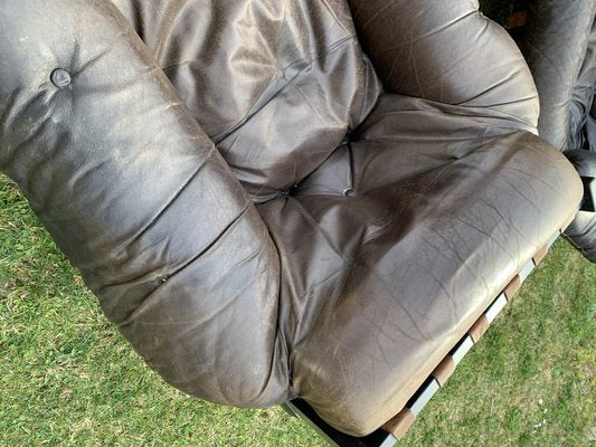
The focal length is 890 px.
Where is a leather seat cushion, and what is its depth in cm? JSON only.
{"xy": [406, 249], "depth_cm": 135.7}
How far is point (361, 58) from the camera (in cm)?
168.5
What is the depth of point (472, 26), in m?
1.583
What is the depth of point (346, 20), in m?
1.648
